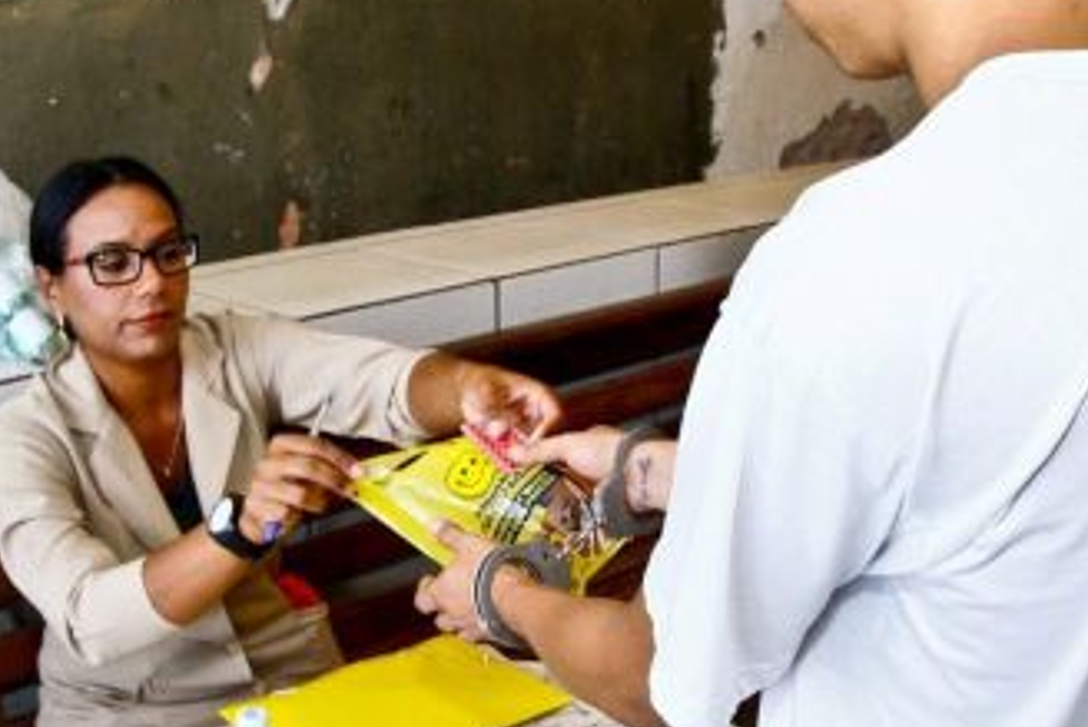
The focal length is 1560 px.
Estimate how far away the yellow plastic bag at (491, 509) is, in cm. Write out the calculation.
Opposite edges: (361, 463), (606, 565)
Actual span ≈ 37.6 cm
Apparent span = √((606 - 361)² + (565 - 463)²) = 265 px
Distance from the camera = focal length × actual span / apparent span = 1560 × 37.6 / 265 = 221.3 cm
